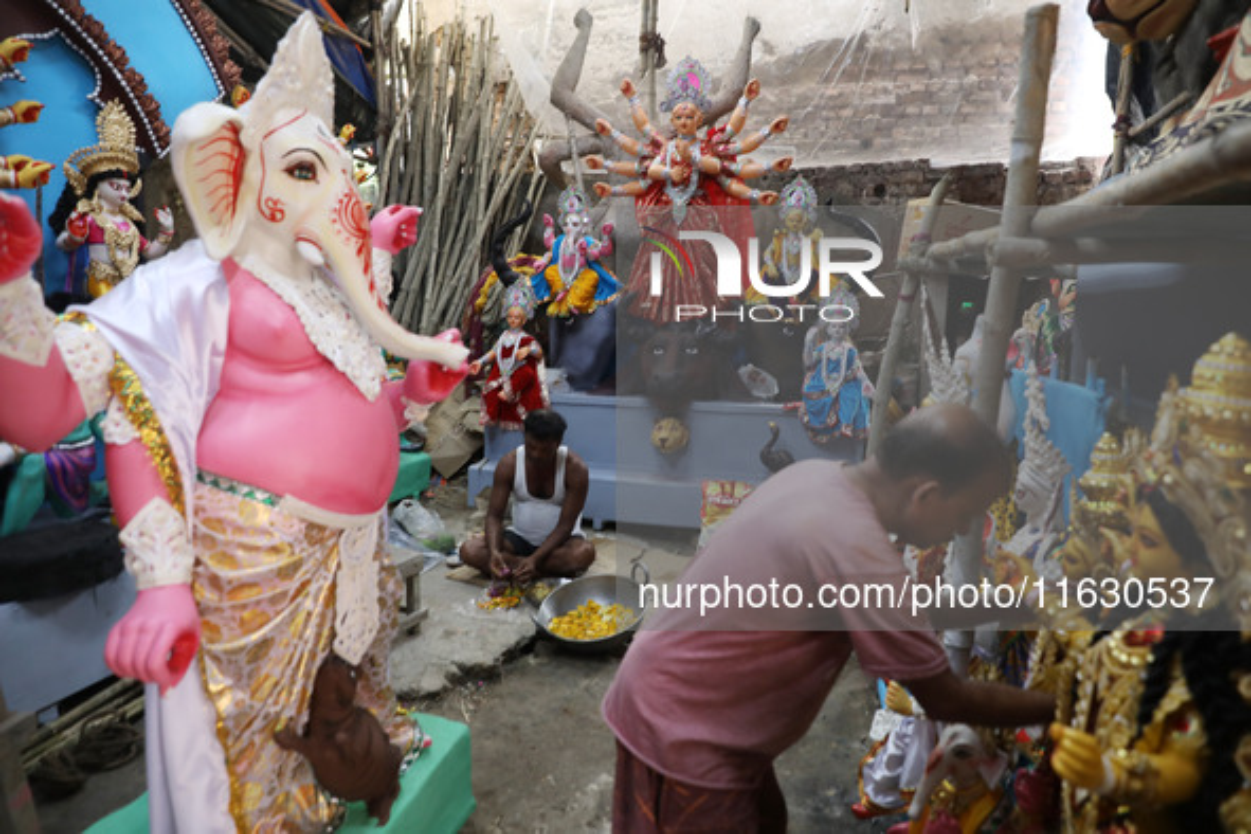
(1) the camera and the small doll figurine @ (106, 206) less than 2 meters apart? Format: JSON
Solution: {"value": false}
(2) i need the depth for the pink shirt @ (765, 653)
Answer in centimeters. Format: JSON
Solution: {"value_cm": 193.9}
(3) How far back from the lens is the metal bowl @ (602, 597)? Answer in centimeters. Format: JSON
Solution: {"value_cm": 391.3}
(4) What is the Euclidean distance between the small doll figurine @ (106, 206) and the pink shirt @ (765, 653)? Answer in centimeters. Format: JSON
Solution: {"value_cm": 293.9}
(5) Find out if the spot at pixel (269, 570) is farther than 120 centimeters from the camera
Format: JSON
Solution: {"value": true}
